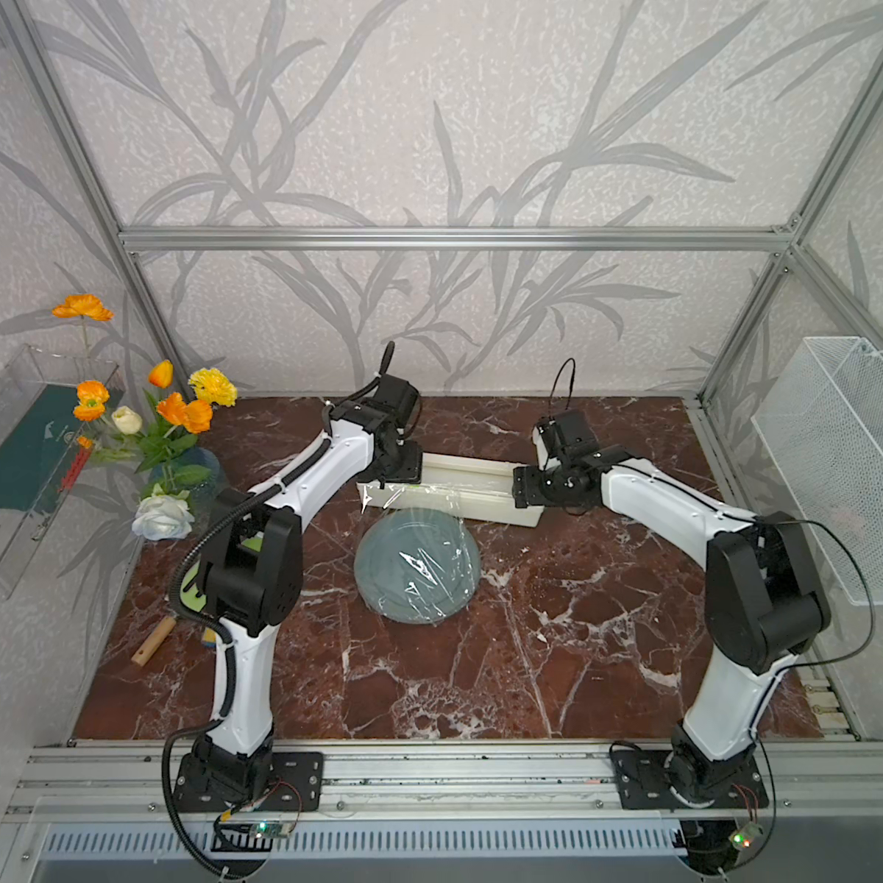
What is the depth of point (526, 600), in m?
0.925
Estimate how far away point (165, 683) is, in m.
0.842
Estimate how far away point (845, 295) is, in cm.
86.2
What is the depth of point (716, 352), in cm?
118.5
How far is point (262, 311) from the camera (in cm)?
109.9
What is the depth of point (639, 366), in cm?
122.3
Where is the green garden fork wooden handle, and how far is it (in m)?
(160, 631), 0.870 m
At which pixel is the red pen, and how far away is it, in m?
(79, 463), 0.708 m
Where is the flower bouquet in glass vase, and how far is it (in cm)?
(168, 447), 85.4 cm
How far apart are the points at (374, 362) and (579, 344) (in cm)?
45.0
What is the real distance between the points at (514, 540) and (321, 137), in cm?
75.3
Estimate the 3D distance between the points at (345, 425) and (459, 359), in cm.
57.3
